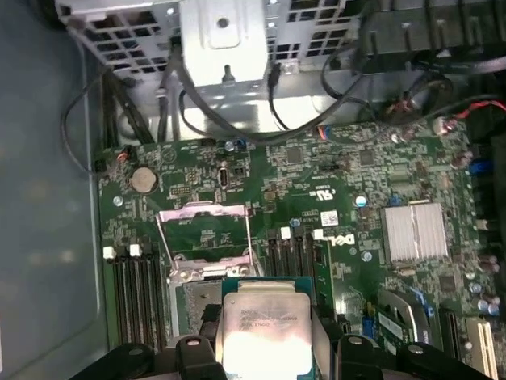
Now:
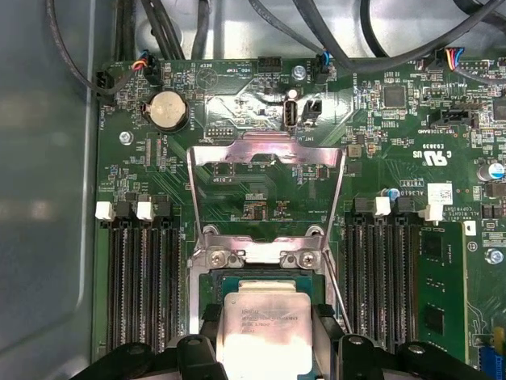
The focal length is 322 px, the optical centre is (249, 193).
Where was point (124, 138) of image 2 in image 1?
[116, 201]
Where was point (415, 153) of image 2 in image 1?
[311, 192]
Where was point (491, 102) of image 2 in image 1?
[358, 153]
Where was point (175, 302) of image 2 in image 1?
[161, 307]
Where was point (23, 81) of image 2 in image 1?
[54, 184]
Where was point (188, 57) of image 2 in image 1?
[155, 137]
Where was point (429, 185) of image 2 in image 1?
[322, 213]
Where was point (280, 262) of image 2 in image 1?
[227, 274]
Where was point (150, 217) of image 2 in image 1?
[139, 254]
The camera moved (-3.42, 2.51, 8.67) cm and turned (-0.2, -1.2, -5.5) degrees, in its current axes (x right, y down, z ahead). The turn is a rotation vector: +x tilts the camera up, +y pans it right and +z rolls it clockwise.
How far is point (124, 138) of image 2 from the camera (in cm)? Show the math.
Same point in image 1: (116, 201)
Lens distortion: small
Without the rotation = (116, 201) rotated by (0.2, 1.2, 5.5) degrees = (124, 187)
Shift in y = 187 − 138 = 49 px
Pixels from centre = 187 − 193 = -6 px
Depth = (focal length × move down − pixels from centre × move ahead) / shift = (322 × 2.51 − (-6) × 8.67) / 49 = (808.22 − (-52.02)) / 49 = 860.24 / 49 = 17.6 cm
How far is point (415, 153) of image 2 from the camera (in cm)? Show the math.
Same point in image 1: (311, 192)
Lens distortion: small
Without the rotation = (311, 192) rotated by (0.2, 1.2, 5.5) degrees = (318, 197)
Shift in x = 318 − 415 = -97 px
Pixels from centre = 318 − 249 = 69 px
Depth = (focal length × move right − pixels from centre × move ahead) / shift = (322 × (-3.42) − 69 × 8.67) / (-97) = (-1101.24 − 598.23) / (-97) = -1699.47 / (-97) = 17.5 cm
